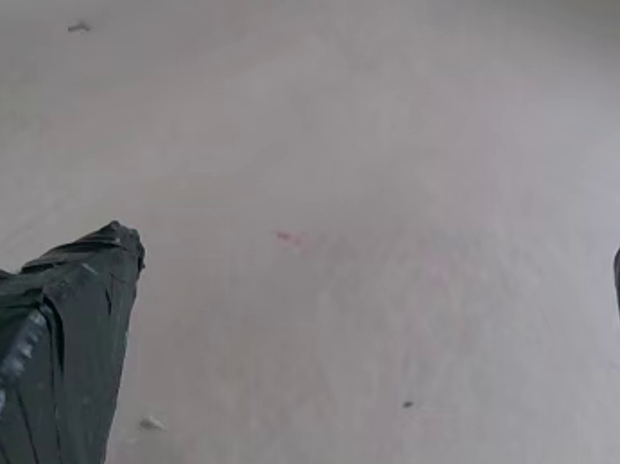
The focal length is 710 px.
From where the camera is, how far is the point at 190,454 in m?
0.158

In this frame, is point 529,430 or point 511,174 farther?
point 511,174

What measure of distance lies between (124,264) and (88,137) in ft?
0.401

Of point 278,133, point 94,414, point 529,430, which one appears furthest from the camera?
point 278,133

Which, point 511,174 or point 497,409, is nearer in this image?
point 497,409

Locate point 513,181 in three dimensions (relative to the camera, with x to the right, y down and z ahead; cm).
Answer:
(6.6, -1.6, 22.8)

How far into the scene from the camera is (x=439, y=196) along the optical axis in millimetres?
219

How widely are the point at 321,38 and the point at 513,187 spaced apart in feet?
0.286

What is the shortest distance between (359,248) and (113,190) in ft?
0.232

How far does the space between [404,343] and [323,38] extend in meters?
0.123

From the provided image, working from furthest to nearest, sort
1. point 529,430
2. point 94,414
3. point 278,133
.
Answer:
point 278,133 → point 529,430 → point 94,414

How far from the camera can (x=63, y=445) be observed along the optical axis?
0.074 meters

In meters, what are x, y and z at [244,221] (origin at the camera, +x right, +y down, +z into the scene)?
(-0.018, -0.003, 0.199)

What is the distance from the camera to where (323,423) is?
167 millimetres

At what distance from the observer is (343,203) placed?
0.209 meters

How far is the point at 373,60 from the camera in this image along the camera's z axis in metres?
0.253

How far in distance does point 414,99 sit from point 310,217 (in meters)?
0.068

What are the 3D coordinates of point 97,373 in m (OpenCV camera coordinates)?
(-0.025, 0.017, 0.085)

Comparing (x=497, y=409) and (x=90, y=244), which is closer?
(x=90, y=244)

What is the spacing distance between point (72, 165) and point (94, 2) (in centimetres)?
7.6

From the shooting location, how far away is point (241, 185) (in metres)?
0.207

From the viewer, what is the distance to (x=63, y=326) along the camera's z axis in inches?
2.84

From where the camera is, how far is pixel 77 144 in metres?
0.204
